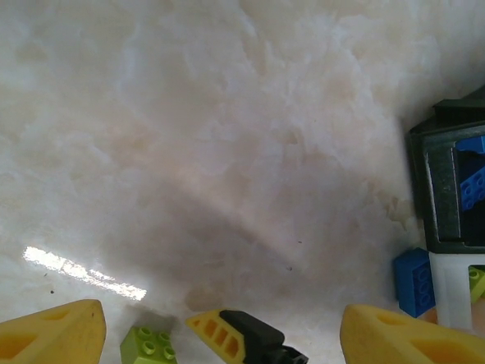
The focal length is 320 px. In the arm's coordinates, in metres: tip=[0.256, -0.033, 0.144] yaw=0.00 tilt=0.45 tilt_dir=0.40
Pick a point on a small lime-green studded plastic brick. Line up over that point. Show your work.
Small lime-green studded plastic brick: at (148, 361)
Spot straight below the gripper: (141, 199)
Offset right in the image ≈ -0.007 m (measured in the arm's xy plane; from this camera angle, the point appears right of the landing spot)
Offset up in the image ≈ -0.102 m
Image right, in the arm's axes = (cos(yaw), sin(yaw)) = (cos(0.00), sin(0.00)) = (1.000, 0.000)
Image up, in the arm's axes = (-sin(yaw), cos(yaw)) = (0.000, 1.000)
Move = offset right · image right + offset up · image up = -0.007 · (1.000, 0.000) + (-0.102) · (0.000, 1.000) = (-0.007, -0.102) m
Target = tip + move = (0.256, -0.033) + (-0.007, -0.102) = (0.249, -0.135) m
Distance to move = √((-0.007)² + (-0.102)²) = 0.102 m
Already lined up (within 0.02 m)? 0.102 ≥ 0.02, so no
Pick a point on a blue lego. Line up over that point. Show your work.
Blue lego: at (413, 279)
Spot straight below the gripper: (141, 199)
Offset right in the image ≈ 0.249 m
Offset up in the image ≈ -0.102 m
Image right, in the arm's axes = (cos(yaw), sin(yaw)) = (cos(0.00), sin(0.00)) = (1.000, 0.000)
Image up, in the arm's axes = (-sin(yaw), cos(yaw)) = (0.000, 1.000)
Move = offset right · image right + offset up · image up = 0.249 · (1.000, 0.000) + (-0.102) · (0.000, 1.000) = (0.249, -0.102) m
Target = tip + move = (0.256, -0.033) + (0.249, -0.102) = (0.505, -0.135) m
Distance to move = √(0.249² + (-0.102)²) = 0.269 m
Already lined up (within 0.02 m)? 0.269 ≥ 0.02, so no
